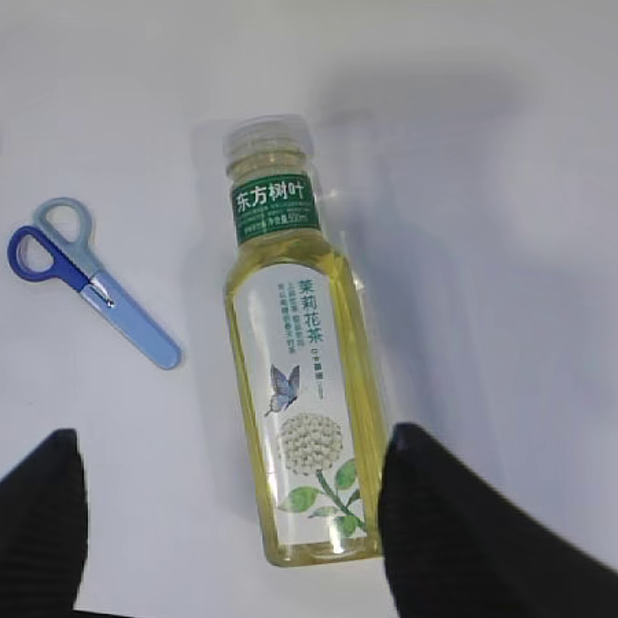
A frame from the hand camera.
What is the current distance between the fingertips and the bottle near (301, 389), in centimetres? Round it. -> The bottle near (301, 389) sits 17 cm from the gripper's fingertips.
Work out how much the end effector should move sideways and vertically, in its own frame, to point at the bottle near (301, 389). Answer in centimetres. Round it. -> In the gripper's own frame, pointing the fingers straight at the bottle near (301, 389) calls for a shift of 3 cm right and 8 cm down.
